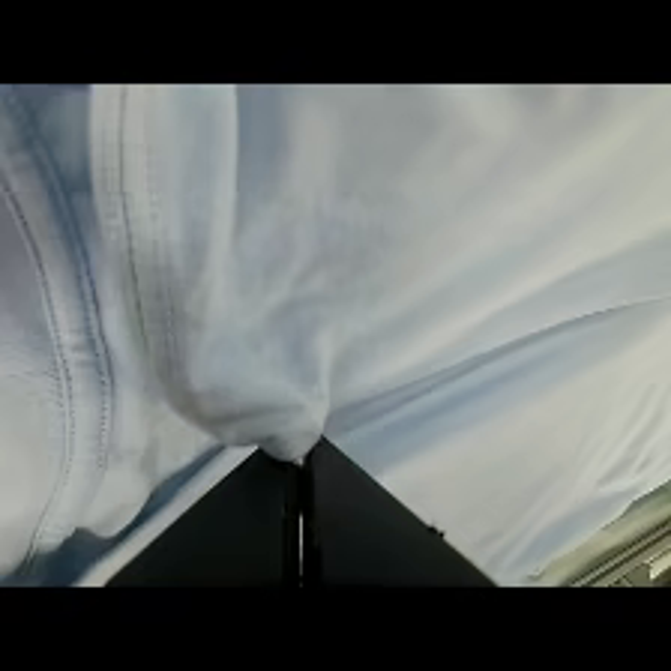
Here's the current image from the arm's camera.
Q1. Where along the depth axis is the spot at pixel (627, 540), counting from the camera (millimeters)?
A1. 517

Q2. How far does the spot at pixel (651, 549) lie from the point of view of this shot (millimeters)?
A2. 563

